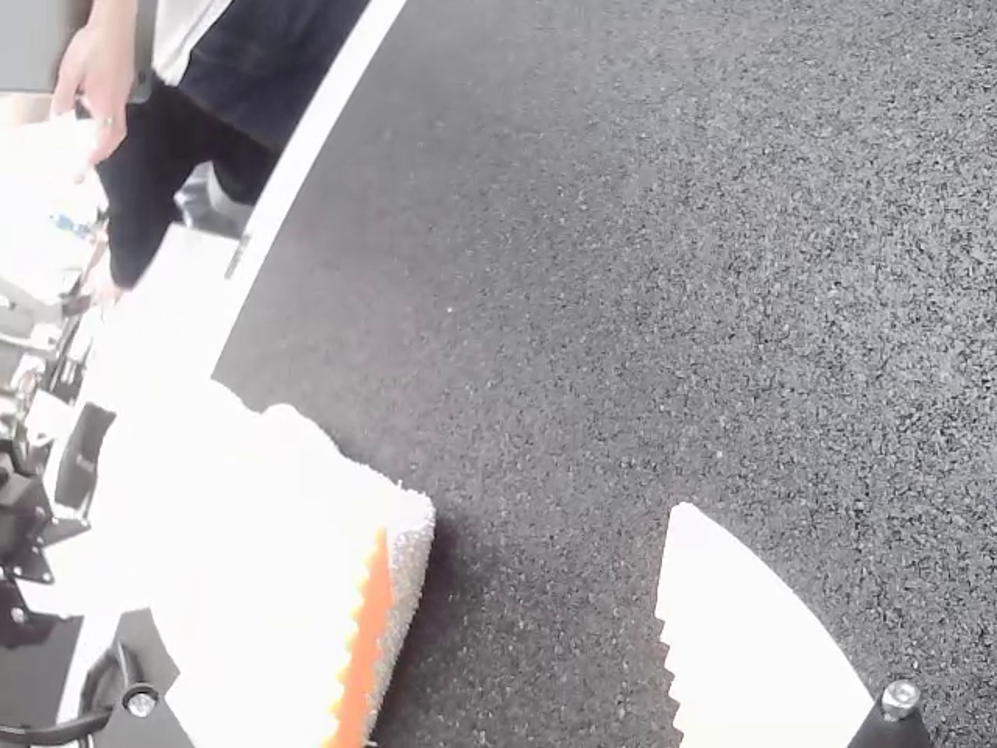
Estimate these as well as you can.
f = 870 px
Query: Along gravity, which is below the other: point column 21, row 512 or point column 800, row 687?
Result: point column 800, row 687
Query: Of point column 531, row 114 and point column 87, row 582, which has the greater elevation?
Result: point column 87, row 582
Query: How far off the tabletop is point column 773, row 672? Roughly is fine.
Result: ~6 cm
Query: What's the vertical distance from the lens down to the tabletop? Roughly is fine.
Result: ~15 cm
